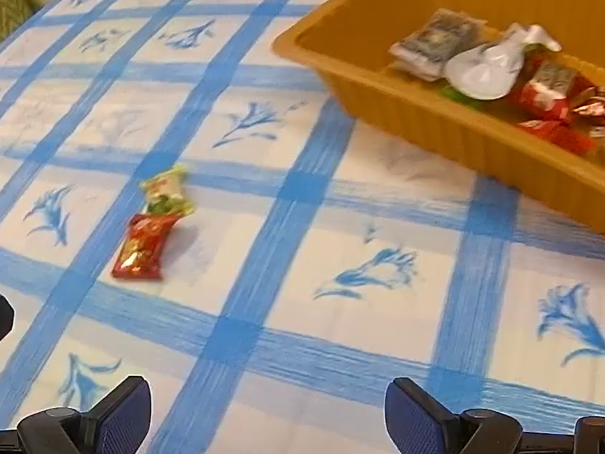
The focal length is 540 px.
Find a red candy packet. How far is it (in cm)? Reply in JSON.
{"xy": [140, 256], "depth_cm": 31.4}
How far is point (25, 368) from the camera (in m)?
0.30
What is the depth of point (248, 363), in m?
0.27
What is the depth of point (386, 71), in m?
0.38
